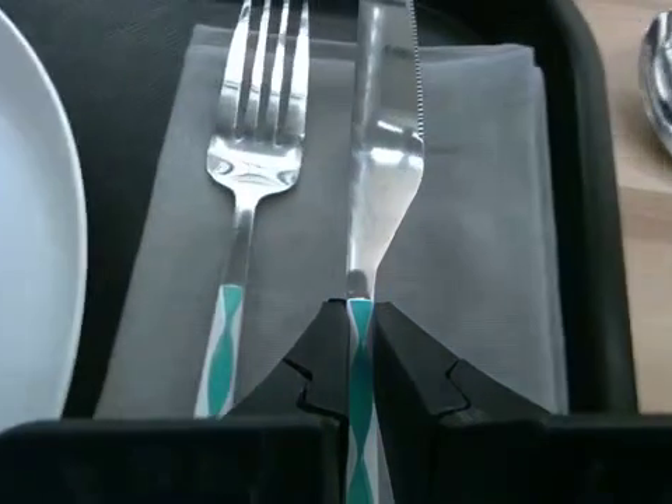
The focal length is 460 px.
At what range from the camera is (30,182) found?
0.467 ft

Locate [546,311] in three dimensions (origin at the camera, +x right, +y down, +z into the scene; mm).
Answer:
(61, 17, 134)

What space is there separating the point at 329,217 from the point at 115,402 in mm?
79

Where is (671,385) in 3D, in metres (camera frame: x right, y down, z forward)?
(0.099, 0.039, 0.136)

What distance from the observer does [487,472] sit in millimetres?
48

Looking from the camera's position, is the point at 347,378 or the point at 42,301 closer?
the point at 347,378

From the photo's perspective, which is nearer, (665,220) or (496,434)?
(496,434)

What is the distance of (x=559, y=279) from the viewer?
13.6 centimetres

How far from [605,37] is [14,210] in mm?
222

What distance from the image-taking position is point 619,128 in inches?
6.44

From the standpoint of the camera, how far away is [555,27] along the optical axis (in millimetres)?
159

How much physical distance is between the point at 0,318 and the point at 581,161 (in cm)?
18.1

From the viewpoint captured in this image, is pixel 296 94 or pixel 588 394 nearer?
pixel 588 394

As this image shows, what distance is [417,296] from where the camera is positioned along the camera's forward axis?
0.433 feet

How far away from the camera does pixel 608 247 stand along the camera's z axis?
0.130m

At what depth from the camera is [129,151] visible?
0.497 feet
